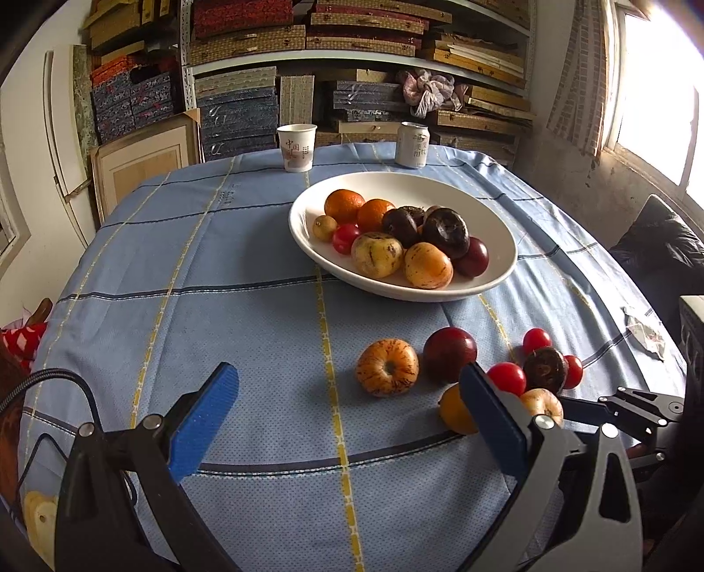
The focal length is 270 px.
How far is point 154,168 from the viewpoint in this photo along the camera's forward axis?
36.33 inches

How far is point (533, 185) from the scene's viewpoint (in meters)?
1.358

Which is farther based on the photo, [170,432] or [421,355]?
[421,355]

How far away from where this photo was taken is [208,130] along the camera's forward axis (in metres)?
1.010

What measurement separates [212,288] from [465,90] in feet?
4.988

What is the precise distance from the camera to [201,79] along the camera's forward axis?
826mm

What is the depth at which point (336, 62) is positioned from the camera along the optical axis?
99.6 cm

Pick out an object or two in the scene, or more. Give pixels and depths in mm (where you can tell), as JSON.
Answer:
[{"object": "orange", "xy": [455, 411], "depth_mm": 142}, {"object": "crumpled scrap", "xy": [644, 334]}, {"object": "white bowl", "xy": [502, 229], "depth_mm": 283}, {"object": "paper cup", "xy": [297, 147], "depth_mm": 420}, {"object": "small striped fruit", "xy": [387, 367], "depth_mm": 162}]

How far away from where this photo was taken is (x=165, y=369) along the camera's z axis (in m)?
0.175

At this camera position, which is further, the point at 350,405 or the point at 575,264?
the point at 575,264

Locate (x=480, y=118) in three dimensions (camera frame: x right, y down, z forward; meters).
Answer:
(0.707, -0.924, 1.112)

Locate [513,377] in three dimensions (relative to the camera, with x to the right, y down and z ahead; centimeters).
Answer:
(11.3, 6.0, 15.4)

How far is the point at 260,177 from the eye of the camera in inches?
17.29

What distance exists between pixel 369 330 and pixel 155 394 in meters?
0.180

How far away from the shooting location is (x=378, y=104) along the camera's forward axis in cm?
111.3

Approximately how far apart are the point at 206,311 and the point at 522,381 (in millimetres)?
260

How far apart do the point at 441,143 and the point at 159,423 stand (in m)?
1.525

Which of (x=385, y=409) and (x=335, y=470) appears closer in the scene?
(x=335, y=470)
